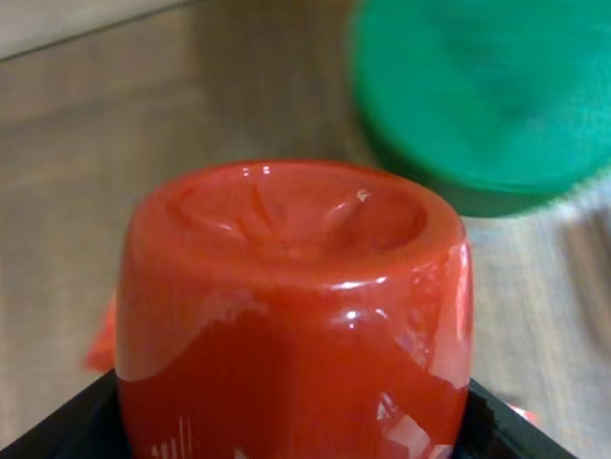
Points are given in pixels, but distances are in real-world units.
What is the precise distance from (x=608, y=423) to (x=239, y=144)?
0.539 feet

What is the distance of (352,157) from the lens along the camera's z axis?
18.2cm

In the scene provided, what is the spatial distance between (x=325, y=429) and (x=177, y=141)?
0.15 meters

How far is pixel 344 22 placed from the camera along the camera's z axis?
7.58 inches

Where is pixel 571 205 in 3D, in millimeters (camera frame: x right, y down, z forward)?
(96, -9, 171)

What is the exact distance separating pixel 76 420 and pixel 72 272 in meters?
0.13

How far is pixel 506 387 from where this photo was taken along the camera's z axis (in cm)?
16.4

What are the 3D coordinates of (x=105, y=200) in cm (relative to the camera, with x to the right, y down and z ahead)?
(-8.3, -1.2, 19.0)

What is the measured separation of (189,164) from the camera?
18.9 cm

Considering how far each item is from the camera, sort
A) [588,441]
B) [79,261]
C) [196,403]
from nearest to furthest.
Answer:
[196,403] → [588,441] → [79,261]

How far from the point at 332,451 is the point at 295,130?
139mm

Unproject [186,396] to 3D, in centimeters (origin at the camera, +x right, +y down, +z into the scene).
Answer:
(-1.7, 2.4, 6.8)

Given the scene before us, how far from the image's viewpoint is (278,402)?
0.07 metres

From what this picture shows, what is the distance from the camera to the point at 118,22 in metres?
0.20

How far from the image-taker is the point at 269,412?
0.07m

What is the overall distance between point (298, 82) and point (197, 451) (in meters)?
0.15

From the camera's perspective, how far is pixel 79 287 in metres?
0.19

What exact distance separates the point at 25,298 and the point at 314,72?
151 millimetres

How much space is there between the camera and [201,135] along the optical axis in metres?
0.19

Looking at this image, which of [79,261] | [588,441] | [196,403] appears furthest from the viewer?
[79,261]

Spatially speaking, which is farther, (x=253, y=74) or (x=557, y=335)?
(x=253, y=74)

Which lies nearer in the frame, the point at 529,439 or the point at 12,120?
the point at 529,439

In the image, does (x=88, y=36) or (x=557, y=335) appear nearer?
(x=557, y=335)
